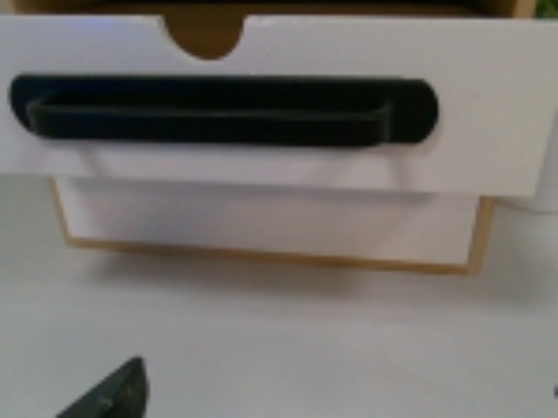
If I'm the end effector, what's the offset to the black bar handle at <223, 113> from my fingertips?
4.3 cm left, then 1.3 cm up, then 14.8 cm forward

